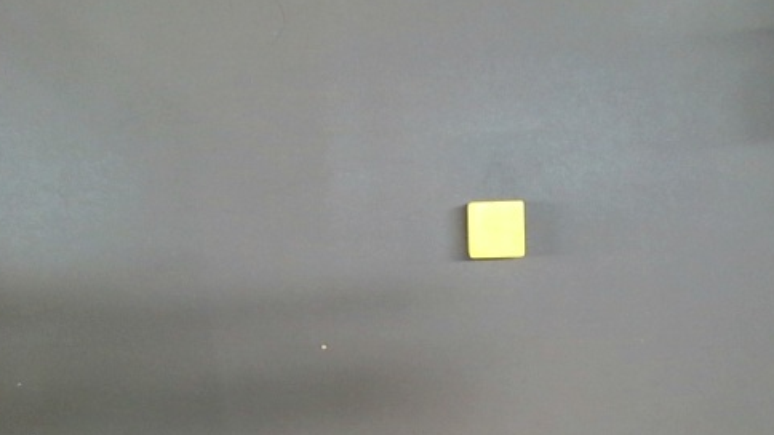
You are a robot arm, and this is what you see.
Q1. Planning a pinch grasp: is the yellow block narrower than the 0.02 m finger gap? Answer yes or no.
A1. no

